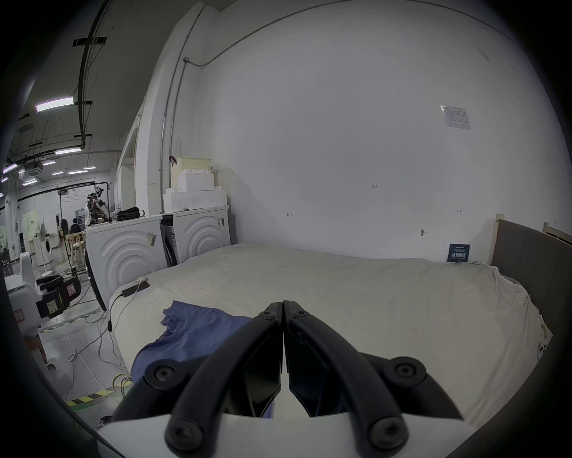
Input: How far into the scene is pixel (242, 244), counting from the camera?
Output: Estimated at 138.3 centimetres.
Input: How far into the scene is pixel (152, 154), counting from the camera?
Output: Estimated at 145.1 centimetres.
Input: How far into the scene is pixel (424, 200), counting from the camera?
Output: Estimated at 81.9 centimetres.
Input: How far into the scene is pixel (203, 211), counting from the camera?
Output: Estimated at 127.5 centimetres.
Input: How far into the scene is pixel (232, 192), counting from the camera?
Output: Estimated at 162.5 centimetres.
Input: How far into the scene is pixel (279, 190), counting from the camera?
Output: Estimated at 134.4 centimetres.
